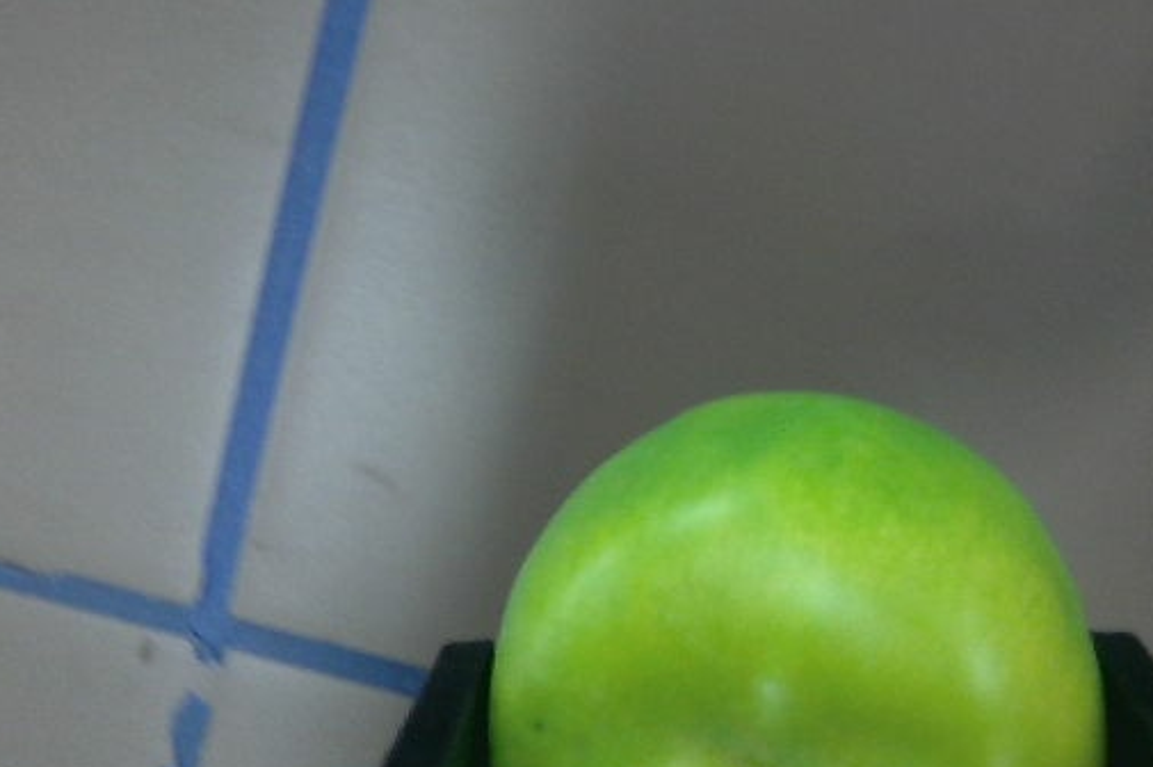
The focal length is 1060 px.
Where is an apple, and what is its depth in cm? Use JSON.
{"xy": [793, 622], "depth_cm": 12.7}
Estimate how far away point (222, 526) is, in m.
0.268
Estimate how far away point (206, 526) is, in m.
0.268
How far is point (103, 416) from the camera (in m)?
0.263
